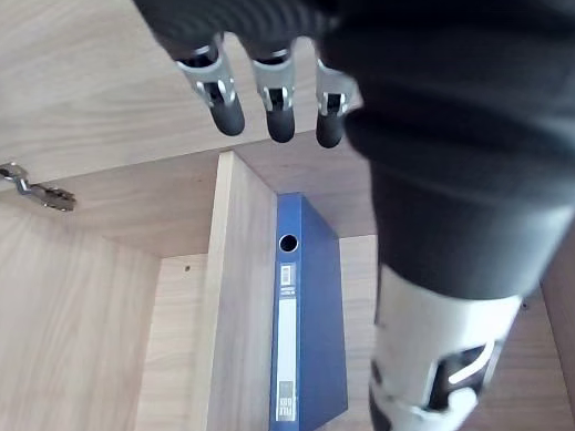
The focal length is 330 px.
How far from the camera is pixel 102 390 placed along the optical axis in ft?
2.060

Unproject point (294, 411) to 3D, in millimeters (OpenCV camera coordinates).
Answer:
(8, 219, 381)

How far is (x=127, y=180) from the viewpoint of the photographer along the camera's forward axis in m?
0.424

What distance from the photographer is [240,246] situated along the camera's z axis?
370 millimetres

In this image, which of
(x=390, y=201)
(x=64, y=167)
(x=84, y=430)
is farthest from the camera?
(x=84, y=430)

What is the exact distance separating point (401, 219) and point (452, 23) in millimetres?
33

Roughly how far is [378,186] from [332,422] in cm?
60.4

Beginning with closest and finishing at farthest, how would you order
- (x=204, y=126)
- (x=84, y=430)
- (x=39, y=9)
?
(x=39, y=9) < (x=204, y=126) < (x=84, y=430)

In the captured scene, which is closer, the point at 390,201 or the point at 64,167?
the point at 390,201

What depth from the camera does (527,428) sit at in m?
0.454

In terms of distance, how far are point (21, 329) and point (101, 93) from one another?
0.414 meters

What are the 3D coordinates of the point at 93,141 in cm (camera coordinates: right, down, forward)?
(-19.8, -7.7, 36.7)

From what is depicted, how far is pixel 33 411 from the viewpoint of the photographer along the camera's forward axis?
1.732 ft

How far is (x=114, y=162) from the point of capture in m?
0.393

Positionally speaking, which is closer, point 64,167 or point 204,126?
point 204,126

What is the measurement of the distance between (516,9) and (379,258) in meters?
0.053

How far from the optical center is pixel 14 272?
1.745 ft

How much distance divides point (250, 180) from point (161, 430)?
21.46 inches

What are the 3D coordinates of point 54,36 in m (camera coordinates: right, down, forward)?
(-0.174, -0.135, 0.267)

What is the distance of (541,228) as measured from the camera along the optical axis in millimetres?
53

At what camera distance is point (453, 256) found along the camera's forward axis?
0.060 metres

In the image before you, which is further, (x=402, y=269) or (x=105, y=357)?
(x=105, y=357)

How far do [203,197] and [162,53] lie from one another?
0.229 meters
